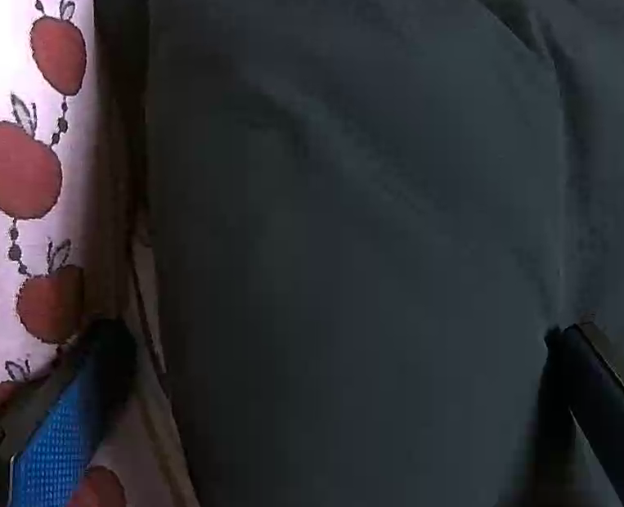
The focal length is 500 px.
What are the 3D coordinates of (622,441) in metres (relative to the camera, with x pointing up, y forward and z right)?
(-0.038, 0.077, 0.057)

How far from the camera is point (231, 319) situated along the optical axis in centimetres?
8.3

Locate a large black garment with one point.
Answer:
(395, 187)

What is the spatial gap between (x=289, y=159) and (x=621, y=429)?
0.265ft

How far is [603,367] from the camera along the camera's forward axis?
8.8 centimetres

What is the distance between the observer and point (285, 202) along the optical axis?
86 millimetres

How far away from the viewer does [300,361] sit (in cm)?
8.1

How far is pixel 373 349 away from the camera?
0.274 feet

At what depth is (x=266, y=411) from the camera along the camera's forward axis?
80mm

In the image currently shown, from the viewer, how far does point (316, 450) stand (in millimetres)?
78

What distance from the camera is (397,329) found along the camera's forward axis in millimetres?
86

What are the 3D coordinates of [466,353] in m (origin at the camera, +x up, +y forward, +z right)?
(-0.019, 0.091, 0.029)
